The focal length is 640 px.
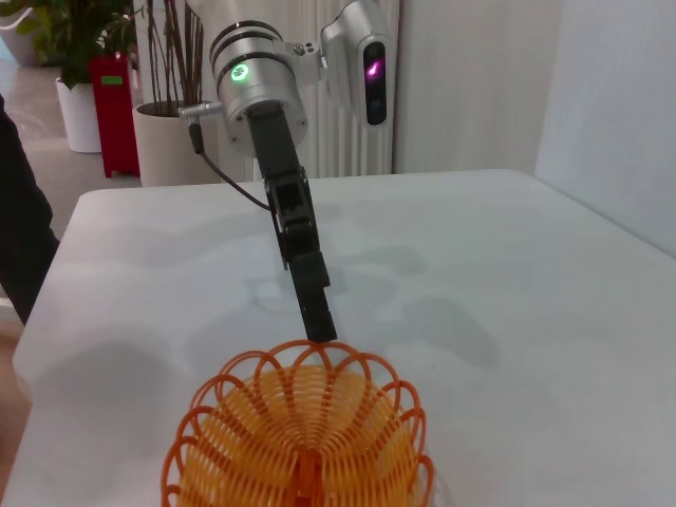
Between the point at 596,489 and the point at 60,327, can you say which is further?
the point at 60,327

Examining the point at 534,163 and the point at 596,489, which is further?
the point at 534,163

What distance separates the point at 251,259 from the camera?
61.1 cm

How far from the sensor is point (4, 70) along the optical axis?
4765 millimetres

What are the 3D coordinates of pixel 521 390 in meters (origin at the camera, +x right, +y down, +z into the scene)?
(0.115, 0.088, 0.420)

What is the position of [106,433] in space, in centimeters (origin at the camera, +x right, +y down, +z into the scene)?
(-14.0, 10.5, 37.9)

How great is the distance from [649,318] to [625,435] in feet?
0.53

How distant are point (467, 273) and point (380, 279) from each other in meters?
0.08

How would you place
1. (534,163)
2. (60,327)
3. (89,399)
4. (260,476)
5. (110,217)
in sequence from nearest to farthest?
1. (260,476)
2. (89,399)
3. (60,327)
4. (110,217)
5. (534,163)

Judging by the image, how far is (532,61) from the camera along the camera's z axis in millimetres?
1164

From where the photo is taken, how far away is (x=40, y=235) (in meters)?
1.30

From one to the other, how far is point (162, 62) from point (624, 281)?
258.3 cm

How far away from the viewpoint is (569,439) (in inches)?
14.78

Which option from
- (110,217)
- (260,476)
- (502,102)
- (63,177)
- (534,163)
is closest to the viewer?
(260,476)

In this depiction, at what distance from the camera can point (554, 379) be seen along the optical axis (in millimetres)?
431

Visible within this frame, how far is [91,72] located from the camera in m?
3.19

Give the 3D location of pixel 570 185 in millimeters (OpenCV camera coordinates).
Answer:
(276, -85, 787)

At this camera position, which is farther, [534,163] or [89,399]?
[534,163]

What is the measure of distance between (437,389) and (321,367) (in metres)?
0.08

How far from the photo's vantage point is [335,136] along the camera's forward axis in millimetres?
2052

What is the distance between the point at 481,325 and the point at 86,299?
0.32 meters

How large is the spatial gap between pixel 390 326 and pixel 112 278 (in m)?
0.26

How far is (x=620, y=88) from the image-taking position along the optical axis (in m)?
0.69
